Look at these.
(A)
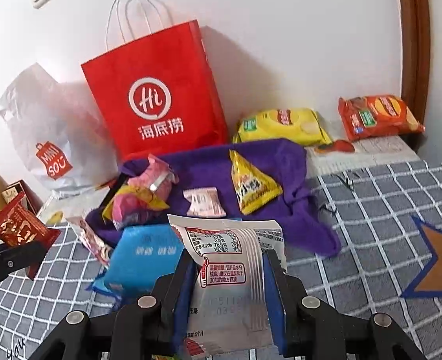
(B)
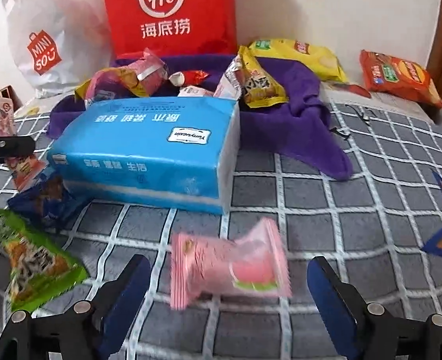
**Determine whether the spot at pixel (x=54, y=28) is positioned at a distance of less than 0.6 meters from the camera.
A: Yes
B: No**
A

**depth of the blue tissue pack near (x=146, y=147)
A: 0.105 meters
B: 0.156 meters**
B

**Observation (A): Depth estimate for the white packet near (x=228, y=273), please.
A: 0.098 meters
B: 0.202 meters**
A

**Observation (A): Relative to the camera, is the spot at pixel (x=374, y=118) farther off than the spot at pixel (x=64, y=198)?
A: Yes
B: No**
B

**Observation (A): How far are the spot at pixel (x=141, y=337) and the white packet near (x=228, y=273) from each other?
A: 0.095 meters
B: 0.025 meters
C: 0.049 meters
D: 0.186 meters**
C

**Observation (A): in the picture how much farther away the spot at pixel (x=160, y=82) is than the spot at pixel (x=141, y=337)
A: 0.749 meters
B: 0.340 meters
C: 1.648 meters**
B

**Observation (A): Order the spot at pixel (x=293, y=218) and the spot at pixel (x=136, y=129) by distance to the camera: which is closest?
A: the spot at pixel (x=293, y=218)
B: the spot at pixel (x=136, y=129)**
A

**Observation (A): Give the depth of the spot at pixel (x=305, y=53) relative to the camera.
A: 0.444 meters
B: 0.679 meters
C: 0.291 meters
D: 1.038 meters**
A

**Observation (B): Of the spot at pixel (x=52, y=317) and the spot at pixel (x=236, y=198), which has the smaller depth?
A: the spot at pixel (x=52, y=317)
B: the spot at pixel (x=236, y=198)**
A

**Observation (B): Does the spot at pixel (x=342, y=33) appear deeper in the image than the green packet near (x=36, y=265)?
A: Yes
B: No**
A

